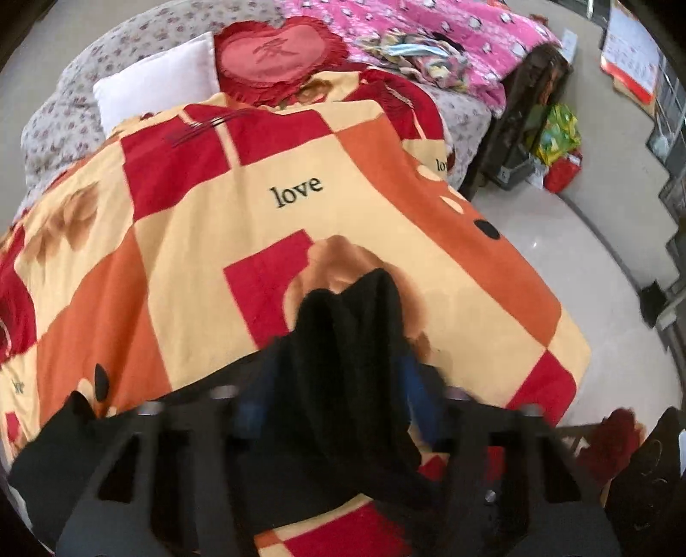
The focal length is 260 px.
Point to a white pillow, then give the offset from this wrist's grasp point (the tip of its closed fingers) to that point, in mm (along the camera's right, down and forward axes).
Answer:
(158, 90), offset (-509, -570, 332)

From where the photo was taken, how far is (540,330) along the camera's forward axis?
189mm

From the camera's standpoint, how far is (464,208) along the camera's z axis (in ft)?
0.909

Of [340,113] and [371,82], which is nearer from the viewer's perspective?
[340,113]

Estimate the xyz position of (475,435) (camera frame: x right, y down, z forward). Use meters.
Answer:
(0.038, 0.043, 0.057)

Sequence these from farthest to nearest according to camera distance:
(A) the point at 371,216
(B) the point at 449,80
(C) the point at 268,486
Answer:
(B) the point at 449,80
(A) the point at 371,216
(C) the point at 268,486

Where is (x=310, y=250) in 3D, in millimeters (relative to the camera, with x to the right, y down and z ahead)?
(-27, -27, 240)

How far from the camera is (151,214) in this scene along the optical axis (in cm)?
21.8

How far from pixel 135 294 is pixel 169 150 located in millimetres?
175

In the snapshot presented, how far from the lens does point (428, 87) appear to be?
1.765 feet

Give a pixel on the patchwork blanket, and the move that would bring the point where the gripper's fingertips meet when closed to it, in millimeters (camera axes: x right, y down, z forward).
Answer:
(240,214), offset (-99, -101, 115)

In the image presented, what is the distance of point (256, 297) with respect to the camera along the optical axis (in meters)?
0.213

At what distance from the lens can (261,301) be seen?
212 millimetres

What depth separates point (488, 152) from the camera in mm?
818

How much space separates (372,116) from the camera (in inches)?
12.45

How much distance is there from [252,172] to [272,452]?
26.3cm

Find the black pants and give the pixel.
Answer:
(346,333)

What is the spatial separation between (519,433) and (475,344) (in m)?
0.147

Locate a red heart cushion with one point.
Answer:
(278, 55)

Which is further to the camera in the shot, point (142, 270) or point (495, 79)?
point (495, 79)

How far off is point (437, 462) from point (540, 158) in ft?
5.414

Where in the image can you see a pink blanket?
[428,29]
